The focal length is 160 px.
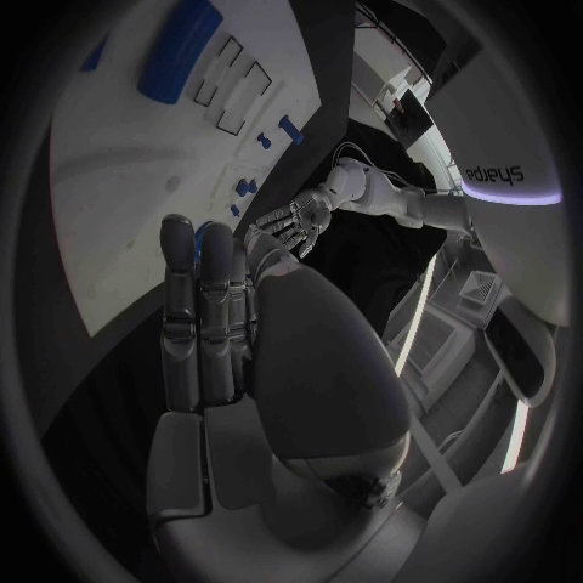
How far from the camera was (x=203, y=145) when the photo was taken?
0.146m

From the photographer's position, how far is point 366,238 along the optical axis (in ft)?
3.762

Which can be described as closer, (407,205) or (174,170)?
(174,170)

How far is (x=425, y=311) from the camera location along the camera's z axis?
2.290 m

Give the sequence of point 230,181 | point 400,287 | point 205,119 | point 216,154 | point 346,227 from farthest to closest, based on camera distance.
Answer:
point 400,287
point 346,227
point 230,181
point 216,154
point 205,119

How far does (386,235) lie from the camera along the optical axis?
1.206 m

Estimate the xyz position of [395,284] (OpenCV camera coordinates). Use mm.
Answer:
(989, -51, 1306)

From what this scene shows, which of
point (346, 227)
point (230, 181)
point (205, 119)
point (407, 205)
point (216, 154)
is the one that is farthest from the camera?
point (346, 227)

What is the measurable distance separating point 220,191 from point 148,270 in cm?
15.9

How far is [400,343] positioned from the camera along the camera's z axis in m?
2.686

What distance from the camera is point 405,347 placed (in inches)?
64.40

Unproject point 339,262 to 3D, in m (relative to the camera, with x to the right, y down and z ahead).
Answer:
(0.361, -0.158, 1.085)

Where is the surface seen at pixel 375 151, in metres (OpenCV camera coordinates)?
(0.802, -1.014, 1.144)

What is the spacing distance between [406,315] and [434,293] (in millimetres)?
708

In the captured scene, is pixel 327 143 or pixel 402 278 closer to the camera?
pixel 327 143

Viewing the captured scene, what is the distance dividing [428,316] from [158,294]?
3308 millimetres

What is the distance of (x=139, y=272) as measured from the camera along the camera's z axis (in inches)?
7.52

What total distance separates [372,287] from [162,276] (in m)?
1.324

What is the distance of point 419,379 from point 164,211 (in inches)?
110.47

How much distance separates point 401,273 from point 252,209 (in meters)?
1.393

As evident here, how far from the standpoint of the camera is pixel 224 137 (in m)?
0.162

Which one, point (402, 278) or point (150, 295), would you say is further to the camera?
point (402, 278)

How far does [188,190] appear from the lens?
0.574 ft
